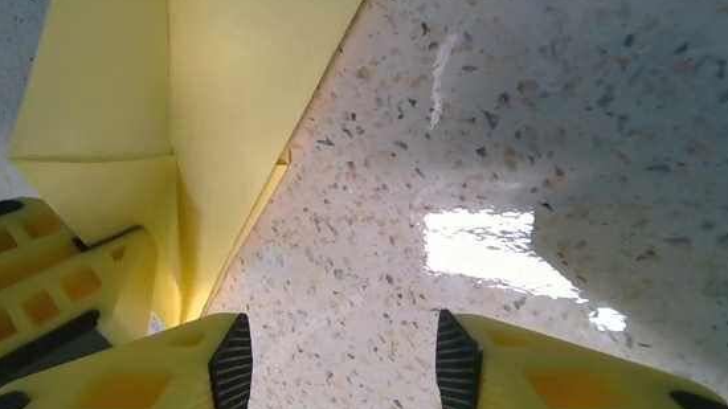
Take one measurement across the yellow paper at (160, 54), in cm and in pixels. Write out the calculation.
Real size ≈ 6.4 cm
Endpoints: (51, 4), (298, 119)
Size in pixels = √((298 − 51)² + (119 − 4)²) = 272 px
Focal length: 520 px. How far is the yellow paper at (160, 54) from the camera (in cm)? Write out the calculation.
Distance from the camera = focal length × real size ÷ size in pixels = 520 × 6.4 ÷ 272 = 12.2 cm
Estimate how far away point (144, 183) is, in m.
0.162
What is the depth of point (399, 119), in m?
0.113
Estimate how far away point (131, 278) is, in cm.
15.5
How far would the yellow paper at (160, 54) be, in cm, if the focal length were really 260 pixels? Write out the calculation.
Distance from the camera = focal length × real size ÷ size in pixels = 260 × 6.4 ÷ 272 = 6.1 cm
